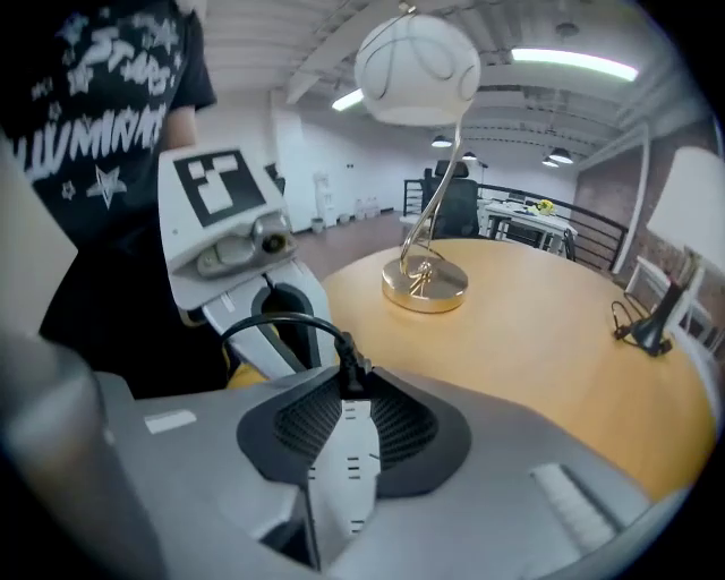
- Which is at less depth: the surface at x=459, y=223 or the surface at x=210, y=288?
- the surface at x=210, y=288
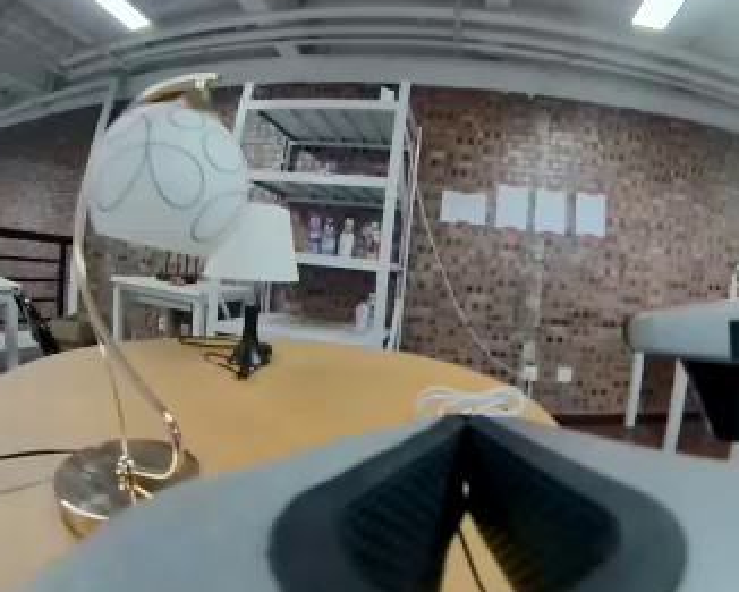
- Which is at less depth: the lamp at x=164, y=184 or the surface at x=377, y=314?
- the lamp at x=164, y=184
